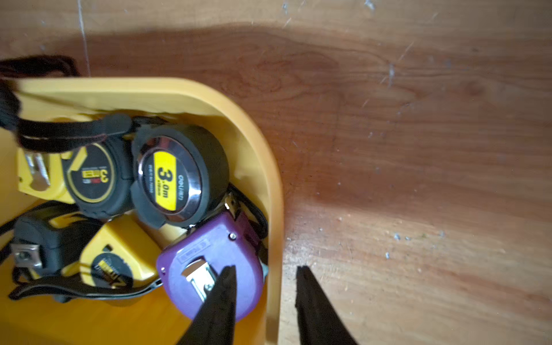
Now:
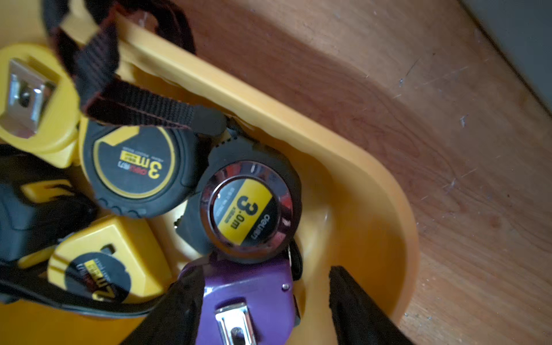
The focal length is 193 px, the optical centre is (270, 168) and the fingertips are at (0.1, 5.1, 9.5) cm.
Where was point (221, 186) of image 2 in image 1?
[142, 167]
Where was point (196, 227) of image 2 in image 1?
[147, 209]
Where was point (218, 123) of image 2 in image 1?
[123, 121]
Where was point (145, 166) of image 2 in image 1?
[98, 175]
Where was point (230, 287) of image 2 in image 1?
[187, 249]
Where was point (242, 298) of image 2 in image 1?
[201, 257]
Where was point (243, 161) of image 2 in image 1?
[147, 140]
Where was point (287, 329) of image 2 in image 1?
[250, 276]
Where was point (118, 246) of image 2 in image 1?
[113, 244]
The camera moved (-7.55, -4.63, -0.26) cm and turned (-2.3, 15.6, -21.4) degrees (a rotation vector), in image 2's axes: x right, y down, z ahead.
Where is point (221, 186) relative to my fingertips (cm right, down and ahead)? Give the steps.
Same point in image 1: (142, 167)
Lens distortion: small
With the camera's turn undone = (142, 167) rotated by (2.3, -15.6, 21.4) degrees = (61, 87)
Shift in x = 61 - 221 = -160 px
Pixels from centre = 61 - 270 = -209 px
Depth = (focal length · move right - pixels from centre · move ahead) / shift = (193 · (-7.55) - (-209) · (-0.26)) / (-160) = (-1457.15 - 54.34) / (-160) = -1511.49 / (-160) = 9.4 cm
Right of the camera = (x - centre x) · depth / focal length = (221 - 270) · 9.4 / 193 = -2.4 cm
Down from the camera = (y - centre y) · depth / focal length = (186 - 168) · 9.4 / 193 = 0.9 cm
From the fingertips = (right, down, depth) - fingertips = (-2.4, 0.9, 9.4) - (0.1, 5.1, 9.5) = (-2.5, -4.2, -0.1) cm
Between the fingers? no
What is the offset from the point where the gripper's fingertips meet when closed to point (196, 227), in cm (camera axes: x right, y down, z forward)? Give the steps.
Same point in image 1: (147, 209)
Lens distortion: small
With the camera's turn undone = (147, 209) rotated by (2.3, -15.6, 21.4) degrees = (49, 139)
Shift in x = 49 - 196 = -147 px
Pixels from centre = 49 - 270 = -221 px
Depth = (focal length · move right - pixels from centre · move ahead) / shift = (193 · (-7.55) - (-221) · (-0.26)) / (-147) = (-1457.15 - 57.46) / (-147) = -1514.61 / (-147) = 10.3 cm
Right of the camera ≈ -3.9 cm
Down from the camera ≈ 2.9 cm
From the fingertips = (right, down, depth) - fingertips = (-3.9, 2.9, 10.3) - (0.1, 5.1, 9.5) = (-4.0, -2.2, 0.8) cm
Between the fingers? no
